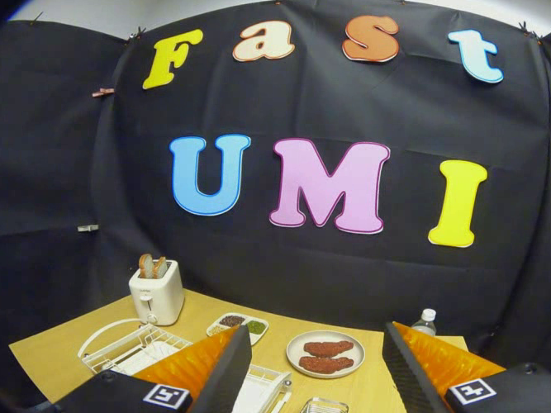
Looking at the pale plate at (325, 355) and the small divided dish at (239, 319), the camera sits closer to the pale plate.
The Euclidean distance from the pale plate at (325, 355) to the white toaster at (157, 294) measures 0.478 m.
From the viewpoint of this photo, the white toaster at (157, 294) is 0.661 m away.
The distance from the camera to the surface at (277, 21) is 0.803 m.
